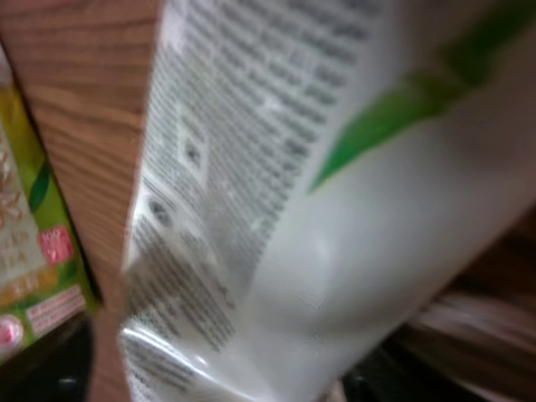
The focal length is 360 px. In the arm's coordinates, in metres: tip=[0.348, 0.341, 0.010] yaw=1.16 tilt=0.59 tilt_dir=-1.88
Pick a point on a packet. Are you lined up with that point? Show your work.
Packet: pixel (361, 139)
Going straight down, the gripper lands at: (256, 284)
Offset right in the picture: about 0.023 m
Offset up in the picture: about 0.054 m
Picture right, in the arm's axes = (cos(yaw), sin(yaw)) = (cos(1.16), sin(1.16)) = (0.399, 0.917)
Picture up, in the arm's axes = (-sin(yaw), cos(yaw)) = (-0.917, 0.399)
Move = offset right * picture right + offset up * picture up = 0.023 * (0.399, 0.917) + 0.054 * (-0.917, 0.399) = (-0.040, 0.043) m
New position = tip + move = (0.348, 0.341) + (-0.040, 0.043) = (0.308, 0.384) m
Length of the move = sqrt((-0.040)^2 + 0.043^2) = 0.059 m
Lined up (within 0.02 m)? 0.059 >= 0.02, so no
